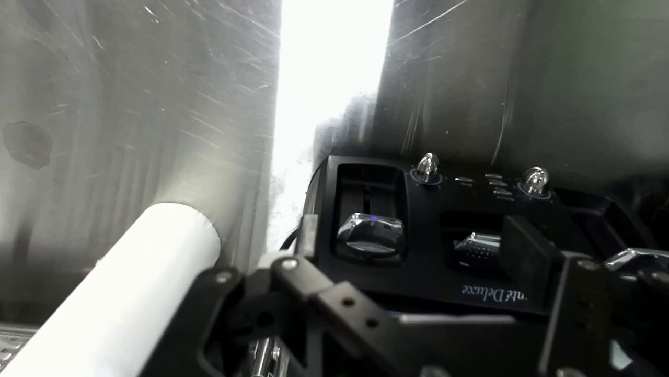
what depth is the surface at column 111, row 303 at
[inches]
Its depth is about 10.7 inches.
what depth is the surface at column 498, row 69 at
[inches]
Its depth is about 12.4 inches.
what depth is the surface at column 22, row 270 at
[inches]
Its depth is about 17.7 inches.
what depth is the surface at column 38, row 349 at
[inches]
Its depth is about 9.1 inches.
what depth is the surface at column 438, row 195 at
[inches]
Its depth is about 11.8 inches.
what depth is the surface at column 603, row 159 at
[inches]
Its depth is about 13.8 inches.
